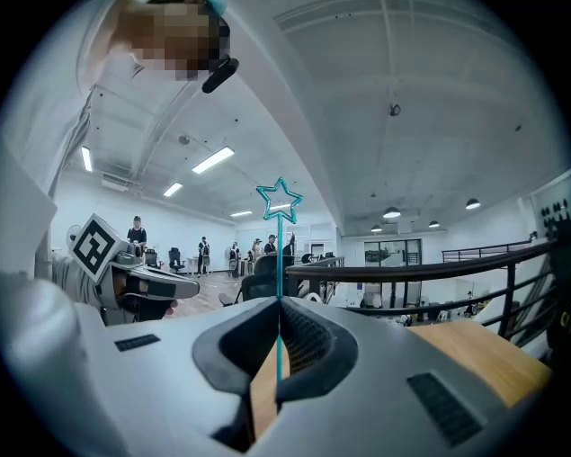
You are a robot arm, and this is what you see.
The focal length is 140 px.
How far is the surface at (223, 248) beyond the surface at (164, 263) as seen from the camera (feet)? Round it. Digits only.
6

What's the depth of the surface at (381, 170) in this frame (feet)? Round it. Digits only.
11

How big is the depth gap between the surface at (220, 267) and the surface at (364, 146) (feet)? Round it. Digits only.
9

